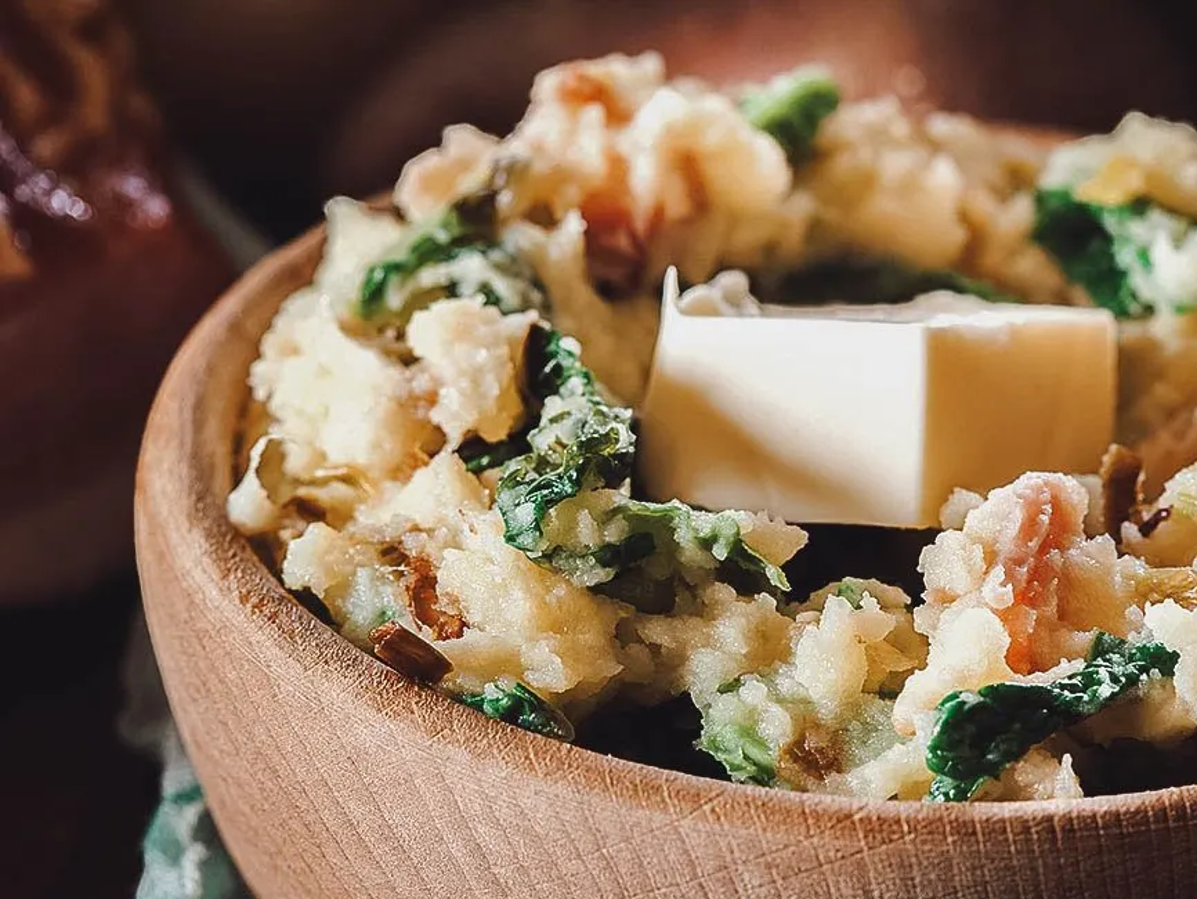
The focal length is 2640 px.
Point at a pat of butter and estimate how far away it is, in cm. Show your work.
Location: (871, 405)
Edge pixels: (642, 418), (1117, 389)
Apparent span = sqrt((1117 - 642)^2 + (418 - 389)^2) = 476 px
Actual span: about 4.5 cm
Distance from the camera = focal length * actual span / apparent span = 2640 * 4.5 / 476 = 25.0 cm
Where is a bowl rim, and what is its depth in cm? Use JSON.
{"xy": [647, 783], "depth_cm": 21.5}
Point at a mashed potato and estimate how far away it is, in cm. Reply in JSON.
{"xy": [1026, 582], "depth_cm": 23.0}
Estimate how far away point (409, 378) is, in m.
0.25
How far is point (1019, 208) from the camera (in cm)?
29.4
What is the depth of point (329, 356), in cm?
25.5
